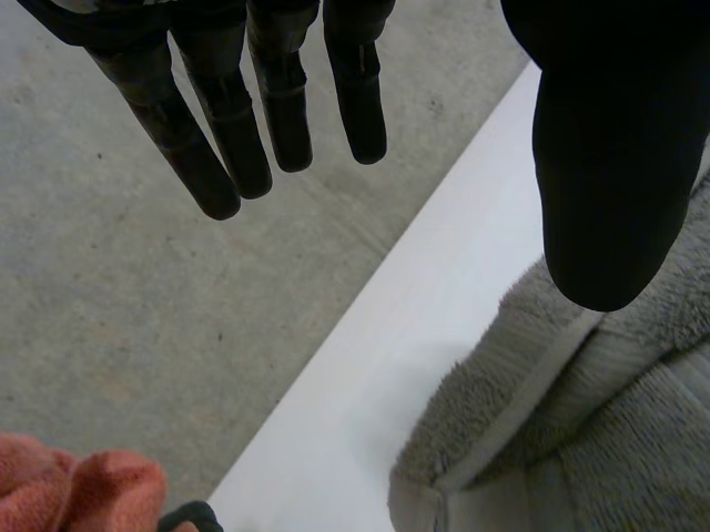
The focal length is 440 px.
range to pixel <52, 65> ... 17 in
camera depth of pixel <547, 411> ... 6 in
Euclidean distance pixel <66, 216> to pixel <530, 438> ... 18 in
